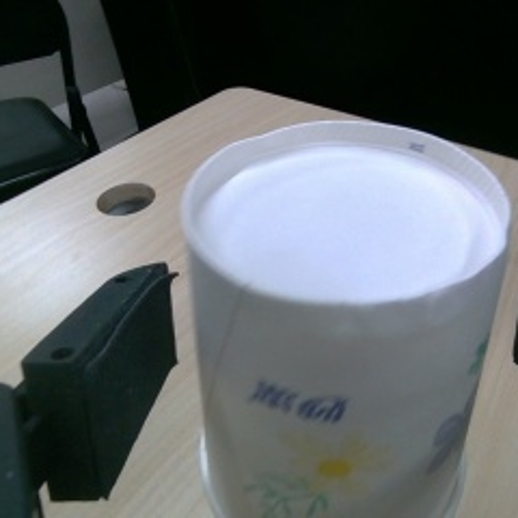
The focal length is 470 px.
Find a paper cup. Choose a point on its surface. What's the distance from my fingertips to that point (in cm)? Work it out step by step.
Where the fingertips would meet: at (340, 290), depth ≈ 11.4 cm
Paper cup: at (346, 214), depth ≈ 9.0 cm
Forward = object depth - fingertip depth = 9.0 - 11.4 = -2.4 cm
Right of the fingertips ≈ -0.1 cm
Down from the fingertips ≈ -1.6 cm
Distance = √(forward² + right² + down²) = √((-2.4)² + (-0.1)² + (-1.6)²) = 2.9 cm
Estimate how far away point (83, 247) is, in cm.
35.6
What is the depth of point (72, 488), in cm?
6.9
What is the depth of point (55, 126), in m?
1.007
